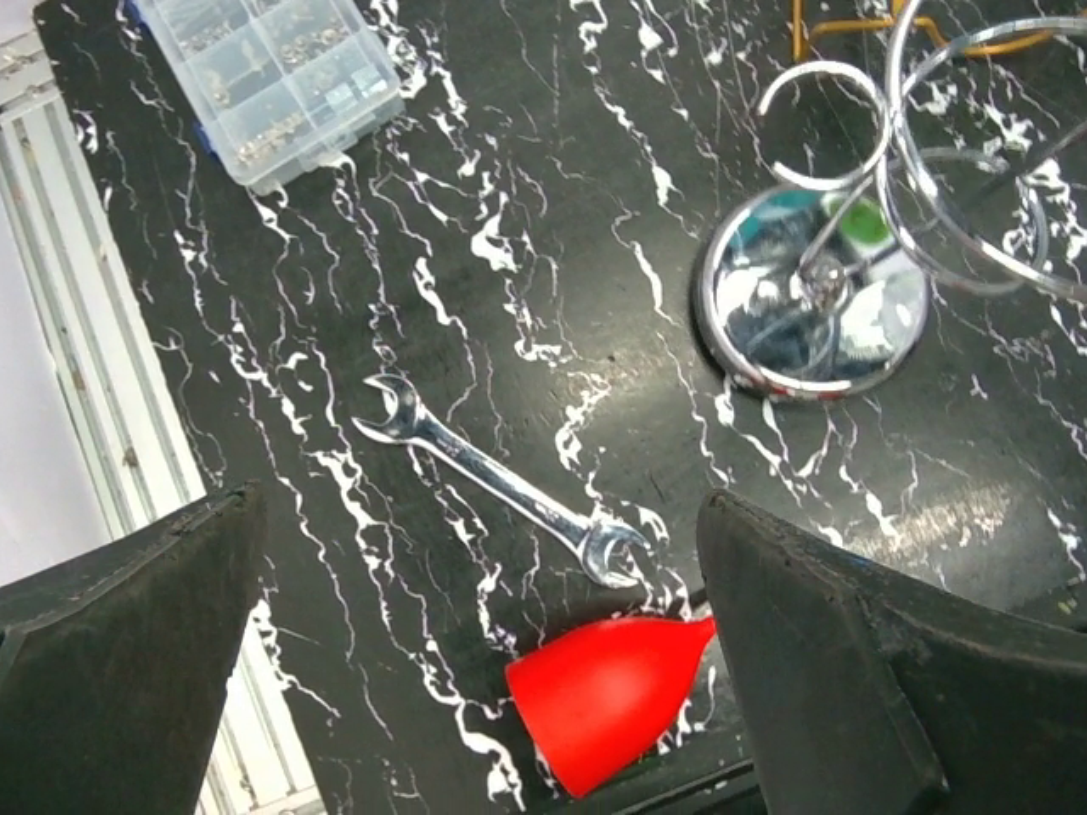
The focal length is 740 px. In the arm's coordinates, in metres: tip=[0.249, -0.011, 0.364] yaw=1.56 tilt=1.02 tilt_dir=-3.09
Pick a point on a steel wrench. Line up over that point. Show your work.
Steel wrench: pixel (590, 535)
Where the gripper would land: (537, 513)
Offset right in the picture ~ 0.034 m
Offset up in the picture ~ -0.015 m
Picture right, in the arm's axes = (cos(yaw), sin(yaw)) = (cos(1.56), sin(1.56)) = (0.011, 1.000)
Picture up, in the arm's axes = (-sin(yaw), cos(yaw)) = (-1.000, 0.011)
Move = offset right * picture right + offset up * picture up = 0.034 * (0.011, 1.000) + (-0.015) * (-1.000, 0.011) = (0.015, 0.034) m
New position = tip + move = (0.249, -0.011) + (0.015, 0.034) = (0.264, 0.023) m
Distance to move = sqrt(0.015**2 + 0.034**2) = 0.037 m
Lined up already (within 0.02 m)? 0.037 >= 0.02, so no
